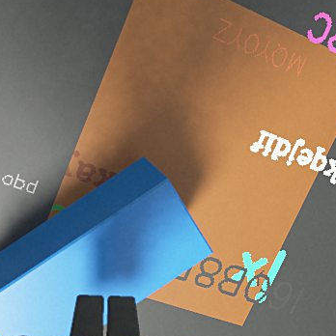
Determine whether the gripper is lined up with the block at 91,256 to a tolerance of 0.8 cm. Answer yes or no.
no
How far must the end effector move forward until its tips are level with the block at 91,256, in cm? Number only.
1.7
